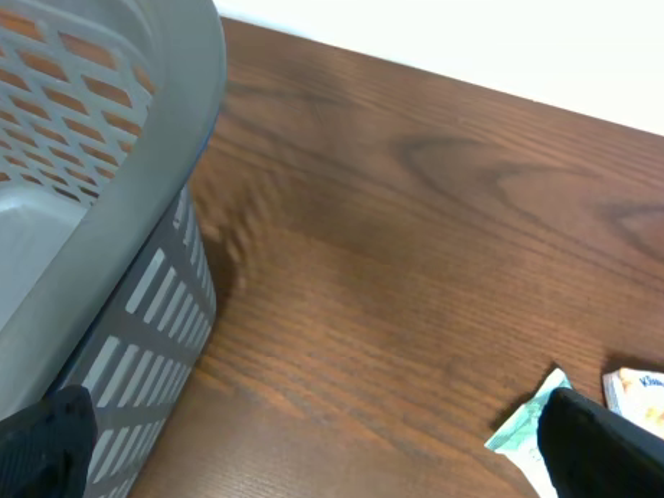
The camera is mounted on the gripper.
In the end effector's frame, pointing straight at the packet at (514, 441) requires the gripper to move down.
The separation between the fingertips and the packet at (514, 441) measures 30.3 centimetres.
